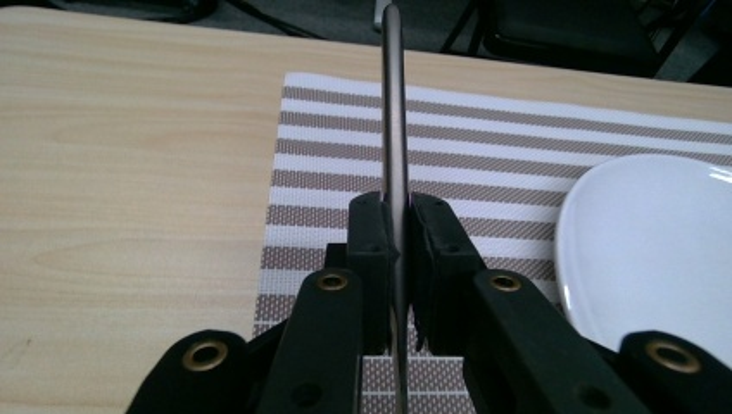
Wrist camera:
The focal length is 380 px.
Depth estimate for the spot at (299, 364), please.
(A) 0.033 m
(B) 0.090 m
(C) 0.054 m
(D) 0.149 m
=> (C) 0.054 m
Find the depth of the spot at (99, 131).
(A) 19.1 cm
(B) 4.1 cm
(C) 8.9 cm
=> (A) 19.1 cm
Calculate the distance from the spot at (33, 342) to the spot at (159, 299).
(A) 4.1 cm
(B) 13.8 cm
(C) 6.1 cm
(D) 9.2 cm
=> (A) 4.1 cm
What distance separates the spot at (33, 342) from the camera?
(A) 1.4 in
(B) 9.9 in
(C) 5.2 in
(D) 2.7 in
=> (C) 5.2 in
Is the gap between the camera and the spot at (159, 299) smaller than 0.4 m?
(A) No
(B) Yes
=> (B) Yes
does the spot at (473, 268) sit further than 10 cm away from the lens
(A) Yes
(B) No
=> (B) No
